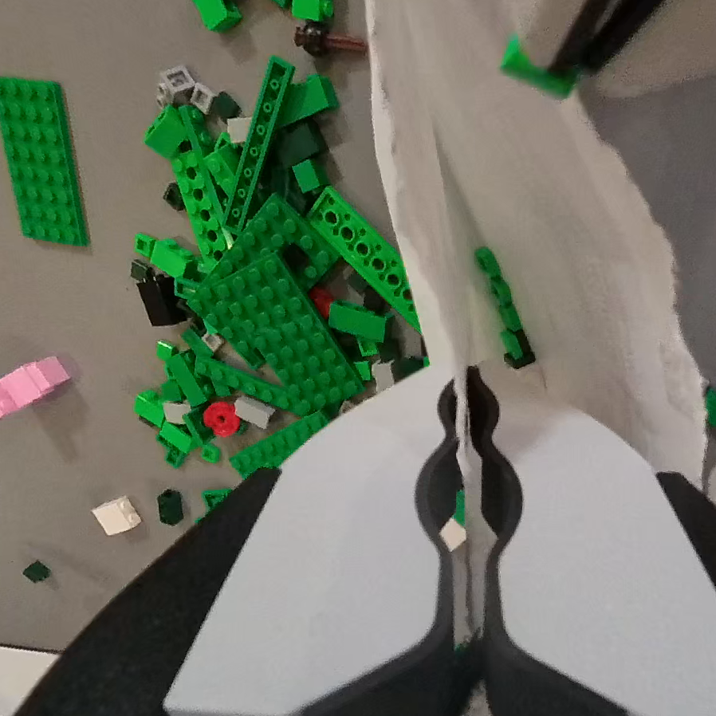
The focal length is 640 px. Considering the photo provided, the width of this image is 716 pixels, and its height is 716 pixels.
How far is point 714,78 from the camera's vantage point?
0.599ft

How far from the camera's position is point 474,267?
125 mm

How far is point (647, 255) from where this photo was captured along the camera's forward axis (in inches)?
3.81

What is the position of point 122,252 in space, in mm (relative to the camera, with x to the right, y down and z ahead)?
(-98, -45, 307)

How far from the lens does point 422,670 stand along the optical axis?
0.067 m

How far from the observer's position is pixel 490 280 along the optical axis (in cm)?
11.9

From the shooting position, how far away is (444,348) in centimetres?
10.9

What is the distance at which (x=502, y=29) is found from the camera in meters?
0.098

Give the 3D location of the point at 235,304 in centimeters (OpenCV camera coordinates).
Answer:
(-4.5, -2.0, 26.6)

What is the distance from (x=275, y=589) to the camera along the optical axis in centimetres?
7.7

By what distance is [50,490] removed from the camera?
0.390m
